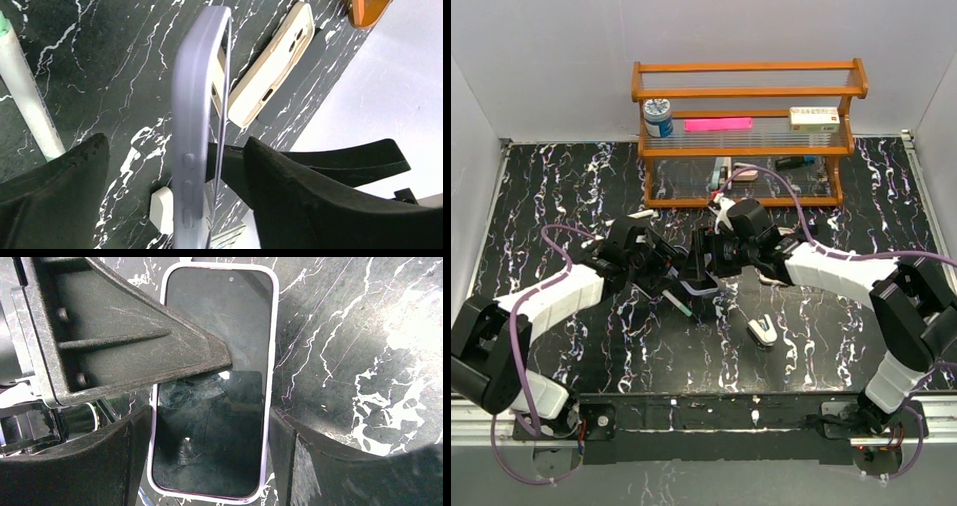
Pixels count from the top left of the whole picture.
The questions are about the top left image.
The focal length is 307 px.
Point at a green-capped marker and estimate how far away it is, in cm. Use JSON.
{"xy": [20, 84], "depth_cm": 14.6}
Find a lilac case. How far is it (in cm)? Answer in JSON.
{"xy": [196, 108], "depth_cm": 8.9}
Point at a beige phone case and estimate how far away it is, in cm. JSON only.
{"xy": [270, 69], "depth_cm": 35.7}
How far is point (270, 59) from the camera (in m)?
0.33
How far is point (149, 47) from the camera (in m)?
0.21
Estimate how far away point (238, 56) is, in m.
0.30
